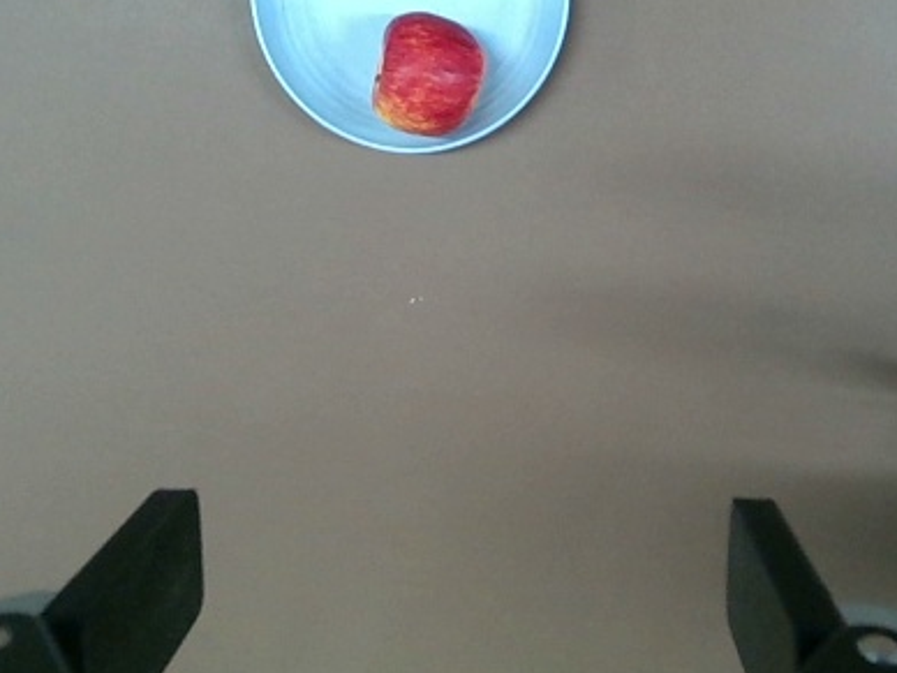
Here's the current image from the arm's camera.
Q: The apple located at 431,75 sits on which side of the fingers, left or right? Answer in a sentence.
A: Relative to my fingers, the apple located at 431,75 is on my left.
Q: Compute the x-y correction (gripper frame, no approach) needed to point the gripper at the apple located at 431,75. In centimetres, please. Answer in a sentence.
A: The sideways and vertical offset from the gripper's axis to the apple located at 431,75 is 4.3 cm to the left and 10.9 cm up.
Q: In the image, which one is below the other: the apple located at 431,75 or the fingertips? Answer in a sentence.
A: In the image, the fingertips are below the apple located at 431,75.
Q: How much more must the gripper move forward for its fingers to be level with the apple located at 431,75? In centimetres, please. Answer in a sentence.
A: Depth-wise, along the approach, the apple located at 431,75 lies in front of the fingers by 36.0 cm.
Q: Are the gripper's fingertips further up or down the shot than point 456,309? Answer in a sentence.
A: The gripper's fingertips are further down in the shot.
